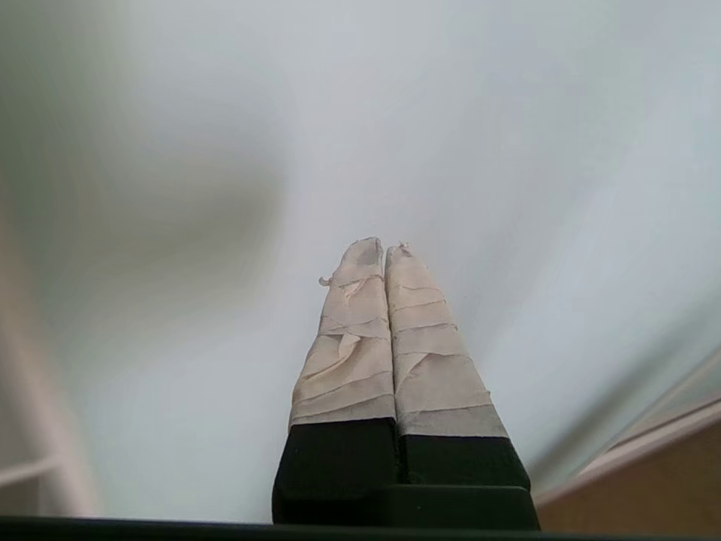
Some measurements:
Question: Which has the lower depth value, point <622, 149> or point <176, 173>?
Answer: Point <176, 173>.

Question: camera to point <269, 307> distance pls
Answer in inches. Round it. Write numbers in words.
Answer: Ten inches.

Question: Q: distance between point <126, 240> and point <445, 160> (inches)? Round it. Write numbers in words.
Answer: Six inches.

